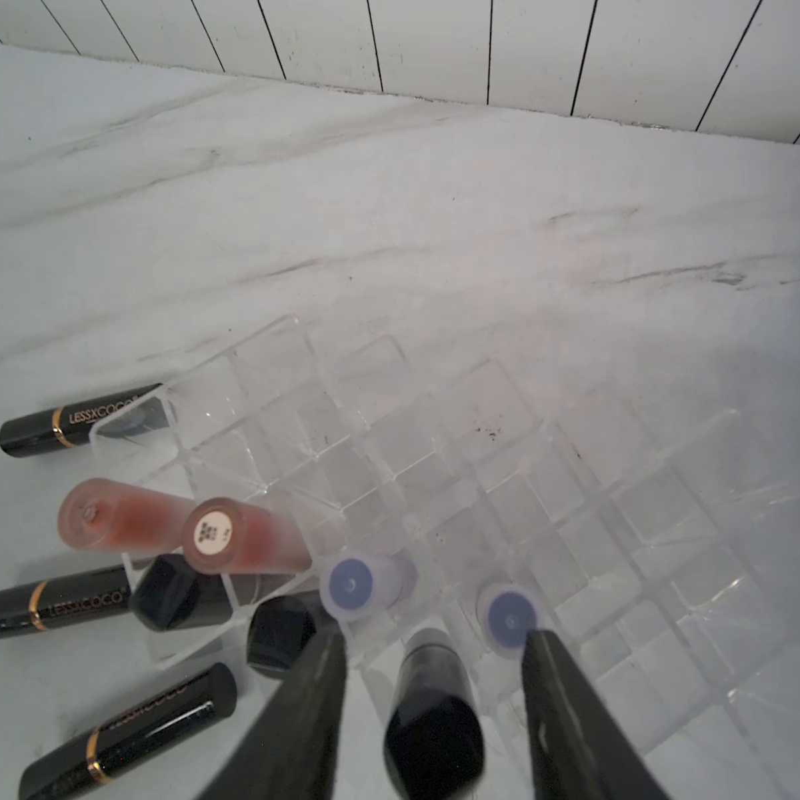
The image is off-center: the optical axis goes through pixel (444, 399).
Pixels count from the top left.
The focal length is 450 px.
Input: Using camera axes x right, y down, z forward, what displacement in inches would take the gripper's fingertips to the glossy black lipstick tube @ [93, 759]?
Output: (-5.2, 3.1, 3.0)
